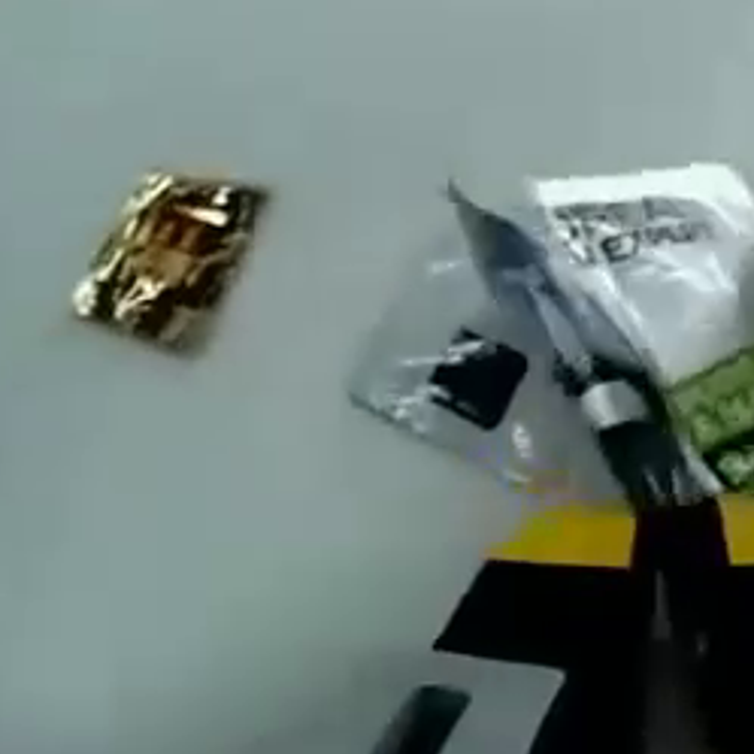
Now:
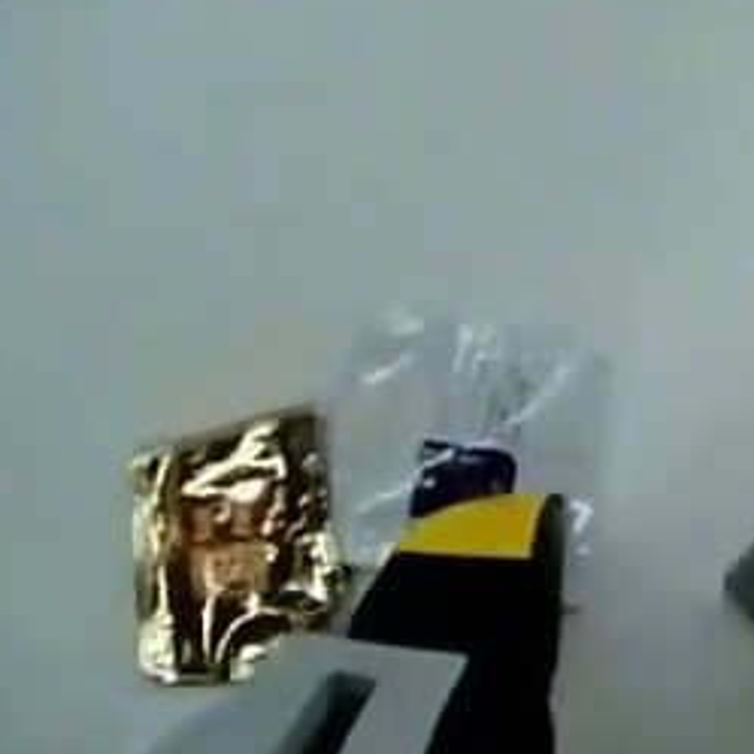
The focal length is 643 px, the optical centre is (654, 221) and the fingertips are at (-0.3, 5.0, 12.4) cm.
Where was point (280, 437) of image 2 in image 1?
[233, 197]
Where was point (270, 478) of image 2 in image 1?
[221, 219]
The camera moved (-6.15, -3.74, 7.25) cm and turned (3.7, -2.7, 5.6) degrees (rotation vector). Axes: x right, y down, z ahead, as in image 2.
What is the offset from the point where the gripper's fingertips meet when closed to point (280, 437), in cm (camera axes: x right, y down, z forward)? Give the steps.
In image 1: (233, 197)
Lens distortion: too large to triangulate
Depth ~ 13.0 cm
Right of the camera ~ -9.1 cm
Down from the camera ~ 5.2 cm
Offset = (right, down, depth) - fingertips = (-9.1, 5.2, 13.0) - (-0.3, 5.0, 12.4) = (-8.8, 0.2, 0.6) cm
If I closed now, would that point be between the fingertips? no
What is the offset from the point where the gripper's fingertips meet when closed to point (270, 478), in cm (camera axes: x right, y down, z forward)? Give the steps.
In image 1: (221, 219)
Lens distortion: too large to triangulate
Depth ~ 12.3 cm
Right of the camera ~ -9.1 cm
Down from the camera ~ 6.1 cm
Offset = (right, down, depth) - fingertips = (-9.1, 6.1, 12.3) - (-0.3, 5.0, 12.4) = (-8.8, 1.1, -0.1) cm
If I closed now, would that point be between the fingertips? no
